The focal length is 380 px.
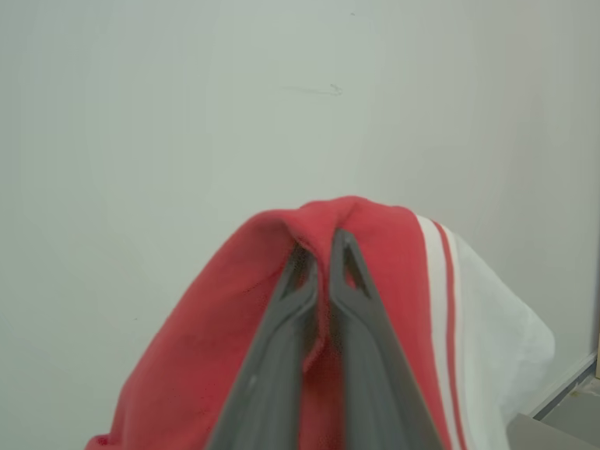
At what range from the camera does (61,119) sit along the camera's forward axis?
0.382 meters

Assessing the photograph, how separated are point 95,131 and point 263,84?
0.204 meters

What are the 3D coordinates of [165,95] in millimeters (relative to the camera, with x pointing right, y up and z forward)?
(-148, 144, 431)

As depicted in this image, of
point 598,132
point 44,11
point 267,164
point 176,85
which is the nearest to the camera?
point 44,11

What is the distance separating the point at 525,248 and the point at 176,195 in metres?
0.780

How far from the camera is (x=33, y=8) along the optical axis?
356 millimetres

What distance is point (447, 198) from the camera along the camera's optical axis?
2.273 feet

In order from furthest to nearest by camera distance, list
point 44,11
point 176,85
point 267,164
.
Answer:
point 267,164 > point 176,85 > point 44,11

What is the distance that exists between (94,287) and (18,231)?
0.090 metres

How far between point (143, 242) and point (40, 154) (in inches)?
5.15

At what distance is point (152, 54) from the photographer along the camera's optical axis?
416 millimetres

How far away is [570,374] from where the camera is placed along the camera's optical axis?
1.033 m

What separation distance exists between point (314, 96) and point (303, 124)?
0.041 m

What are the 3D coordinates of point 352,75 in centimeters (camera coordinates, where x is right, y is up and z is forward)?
(7.7, 21.8, 55.5)

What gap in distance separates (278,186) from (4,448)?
0.411m

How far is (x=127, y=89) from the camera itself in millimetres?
409

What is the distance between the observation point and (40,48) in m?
0.364

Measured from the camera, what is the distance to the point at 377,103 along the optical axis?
0.584m

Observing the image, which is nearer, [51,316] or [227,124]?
[51,316]

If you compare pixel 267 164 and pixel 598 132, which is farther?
pixel 598 132

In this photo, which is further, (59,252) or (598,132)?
(598,132)

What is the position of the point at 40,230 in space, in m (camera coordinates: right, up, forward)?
(-0.256, -0.005, 0.382)

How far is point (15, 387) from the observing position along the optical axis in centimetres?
37.9
